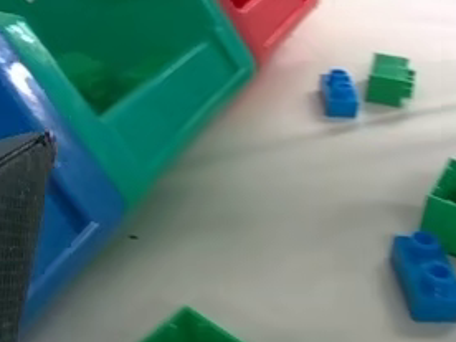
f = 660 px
In the real world, how long is the blue block near (x=433, y=289)? Tell me briefly.
Maybe 3.0 cm.
Tell me if the blue block near (x=433, y=289) would slide into a 4 cm opening without touching the sides.
yes
Camera-to-blue block near (x=433, y=289) range? Tell me briefly.
Roughly 20.4 cm from the viewpoint.
